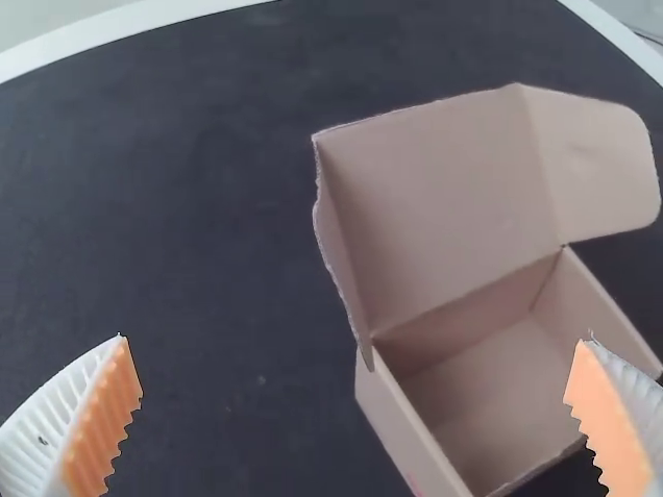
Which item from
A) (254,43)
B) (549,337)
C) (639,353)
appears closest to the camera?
(639,353)

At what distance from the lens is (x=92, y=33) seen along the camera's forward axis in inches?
32.18

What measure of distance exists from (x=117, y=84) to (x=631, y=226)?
25.38 inches

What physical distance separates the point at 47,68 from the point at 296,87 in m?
0.421

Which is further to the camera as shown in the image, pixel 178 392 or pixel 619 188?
pixel 178 392

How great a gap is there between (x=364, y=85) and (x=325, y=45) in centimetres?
11.7

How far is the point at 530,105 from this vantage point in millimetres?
379

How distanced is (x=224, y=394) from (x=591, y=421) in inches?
13.70

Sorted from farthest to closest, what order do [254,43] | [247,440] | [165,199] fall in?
[254,43] → [165,199] → [247,440]

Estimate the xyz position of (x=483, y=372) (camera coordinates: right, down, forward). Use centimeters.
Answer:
(11.9, 9.8, 43.4)

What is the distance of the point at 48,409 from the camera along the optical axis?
9.6 cm

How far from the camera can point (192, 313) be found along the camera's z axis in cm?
46.8

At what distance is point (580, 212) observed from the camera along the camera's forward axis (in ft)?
1.250

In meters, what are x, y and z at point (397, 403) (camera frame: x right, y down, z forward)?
(0.038, 0.090, 0.324)

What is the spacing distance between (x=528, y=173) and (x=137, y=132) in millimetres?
448

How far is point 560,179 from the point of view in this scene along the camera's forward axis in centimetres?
38.5

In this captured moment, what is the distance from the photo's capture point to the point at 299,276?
0.495m

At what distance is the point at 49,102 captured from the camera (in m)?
0.684

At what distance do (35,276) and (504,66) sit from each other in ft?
2.132

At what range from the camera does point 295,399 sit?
419mm

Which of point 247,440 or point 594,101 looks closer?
point 594,101

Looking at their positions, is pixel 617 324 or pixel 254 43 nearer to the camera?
pixel 617 324

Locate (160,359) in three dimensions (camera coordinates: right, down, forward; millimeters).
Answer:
(-139, 89, 438)
